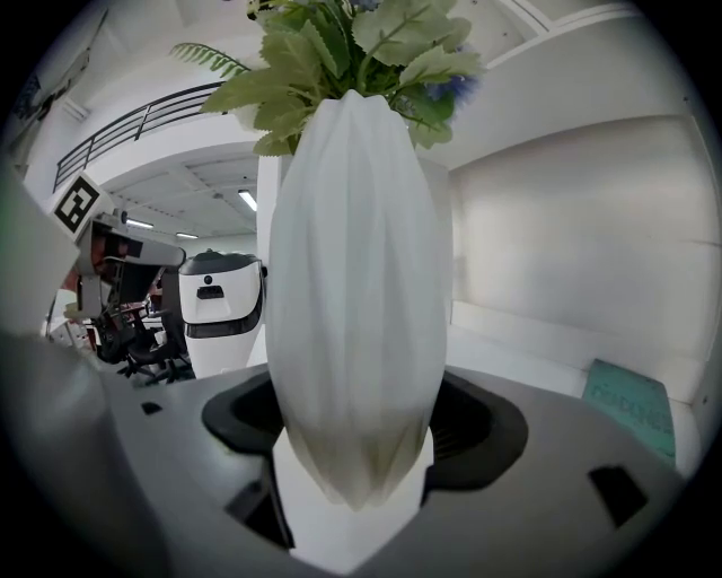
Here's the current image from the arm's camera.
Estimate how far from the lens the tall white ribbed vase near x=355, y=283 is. Close to 7.1 centimetres.
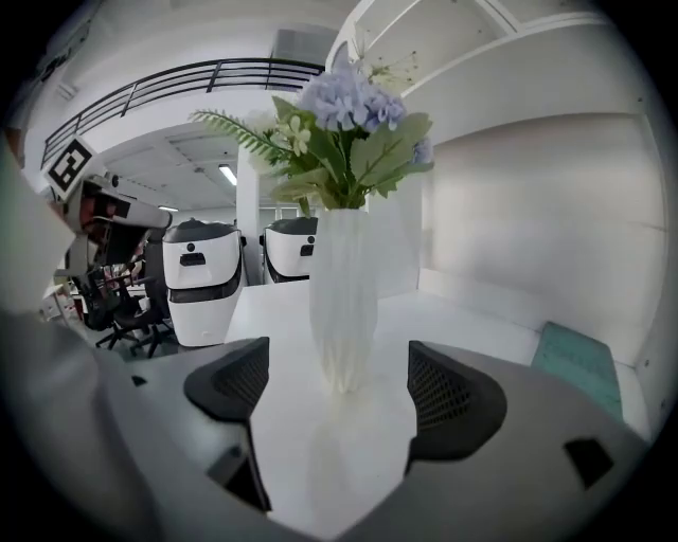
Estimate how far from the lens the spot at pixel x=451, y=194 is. Close to 43.3 centimetres.
